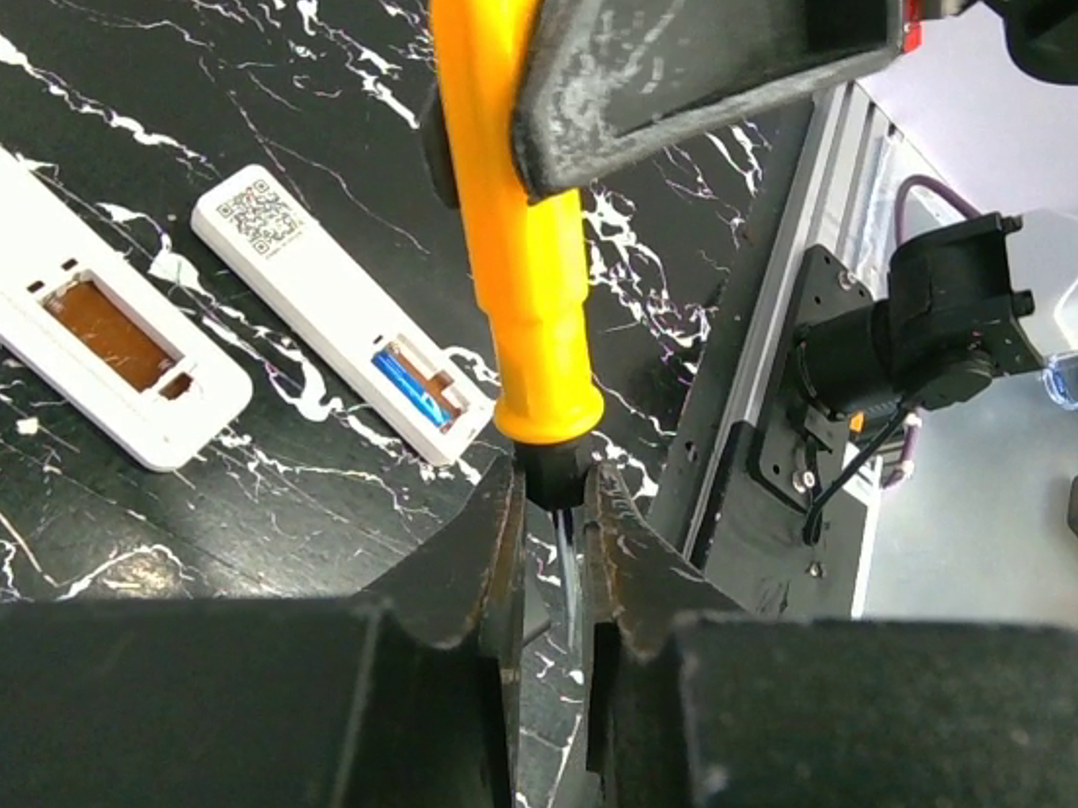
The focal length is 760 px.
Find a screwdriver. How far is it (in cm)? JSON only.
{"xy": [516, 198], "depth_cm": 10.6}
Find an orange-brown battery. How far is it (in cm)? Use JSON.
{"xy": [106, 336], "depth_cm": 27.8}
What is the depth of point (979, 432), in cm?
61.8
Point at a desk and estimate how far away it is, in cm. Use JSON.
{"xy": [229, 63], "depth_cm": 34.5}
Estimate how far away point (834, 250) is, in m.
0.574
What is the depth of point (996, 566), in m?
0.578
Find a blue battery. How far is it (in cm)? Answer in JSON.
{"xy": [407, 383], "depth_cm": 33.1}
